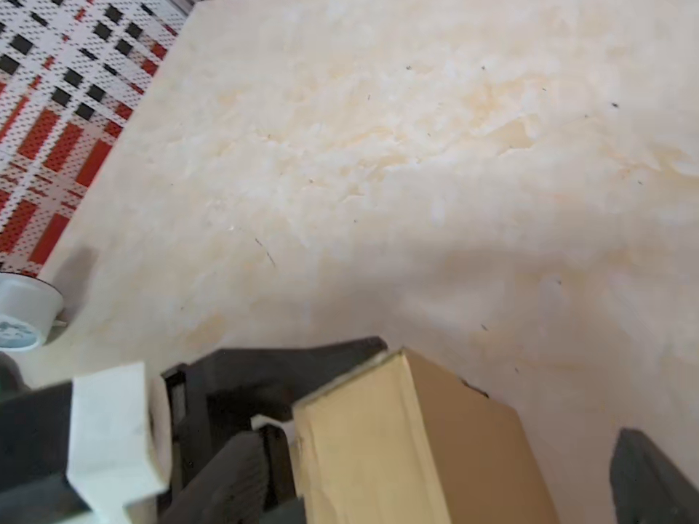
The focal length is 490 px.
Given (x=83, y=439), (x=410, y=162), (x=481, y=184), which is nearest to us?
(x=83, y=439)

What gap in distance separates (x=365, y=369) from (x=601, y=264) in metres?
0.18

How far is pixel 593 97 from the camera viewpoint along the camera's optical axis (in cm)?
32.7

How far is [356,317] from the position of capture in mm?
391

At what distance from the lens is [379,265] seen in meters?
0.39

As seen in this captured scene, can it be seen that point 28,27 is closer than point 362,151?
No

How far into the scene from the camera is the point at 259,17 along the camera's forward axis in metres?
0.65

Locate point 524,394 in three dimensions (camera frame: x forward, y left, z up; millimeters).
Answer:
(298, -108, -75)

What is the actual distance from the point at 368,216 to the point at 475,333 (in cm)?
13.9

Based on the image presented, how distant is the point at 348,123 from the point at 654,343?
0.32m

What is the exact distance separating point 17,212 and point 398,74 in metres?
0.57

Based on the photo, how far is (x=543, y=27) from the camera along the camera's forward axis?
14.69 inches

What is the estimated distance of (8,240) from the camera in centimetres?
74.2

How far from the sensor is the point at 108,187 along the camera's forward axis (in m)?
0.70

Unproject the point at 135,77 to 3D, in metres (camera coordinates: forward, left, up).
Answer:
(0.804, 0.327, 0.276)

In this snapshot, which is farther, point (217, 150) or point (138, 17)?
point (138, 17)

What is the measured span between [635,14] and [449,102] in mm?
161

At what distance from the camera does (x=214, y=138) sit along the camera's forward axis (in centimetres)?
60.2

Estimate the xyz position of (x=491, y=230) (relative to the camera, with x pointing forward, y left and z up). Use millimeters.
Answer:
(345, -105, 22)

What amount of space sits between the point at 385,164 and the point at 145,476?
31.3 cm

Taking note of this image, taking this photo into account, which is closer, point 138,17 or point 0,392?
point 0,392

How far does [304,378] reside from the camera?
248 mm

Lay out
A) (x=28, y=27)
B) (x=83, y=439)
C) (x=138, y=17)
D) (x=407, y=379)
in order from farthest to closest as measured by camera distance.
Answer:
(x=138, y=17) → (x=28, y=27) → (x=407, y=379) → (x=83, y=439)
